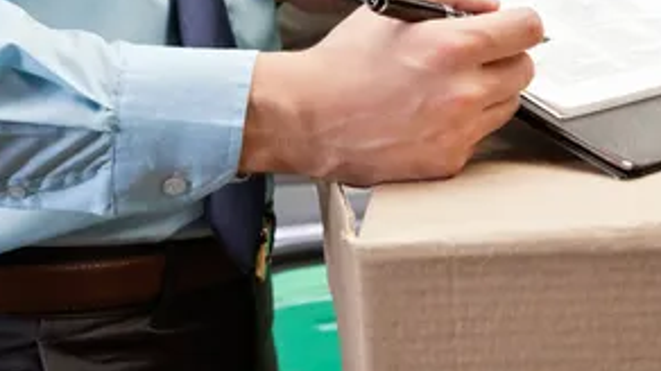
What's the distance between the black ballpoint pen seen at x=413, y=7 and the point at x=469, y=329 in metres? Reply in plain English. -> The black ballpoint pen seen at x=413, y=7 and the point at x=469, y=329 are 0.179 meters apart.
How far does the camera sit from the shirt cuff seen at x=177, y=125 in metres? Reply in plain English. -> The shirt cuff seen at x=177, y=125 is at a depth of 1.013 meters.
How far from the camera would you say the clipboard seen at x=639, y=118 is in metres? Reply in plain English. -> The range from the camera to the clipboard seen at x=639, y=118 is 1.016 meters.
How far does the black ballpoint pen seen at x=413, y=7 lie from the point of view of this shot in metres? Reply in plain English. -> Seen from the camera, the black ballpoint pen seen at x=413, y=7 lies at a depth of 0.994 meters.
